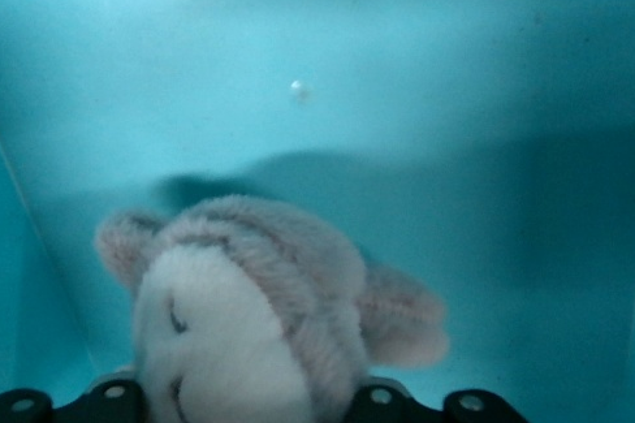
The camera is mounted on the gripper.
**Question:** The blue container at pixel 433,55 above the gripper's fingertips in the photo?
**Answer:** Yes.

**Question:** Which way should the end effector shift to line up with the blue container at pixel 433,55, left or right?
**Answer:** Should be right.

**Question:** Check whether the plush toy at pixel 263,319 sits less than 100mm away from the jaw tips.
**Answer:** Yes

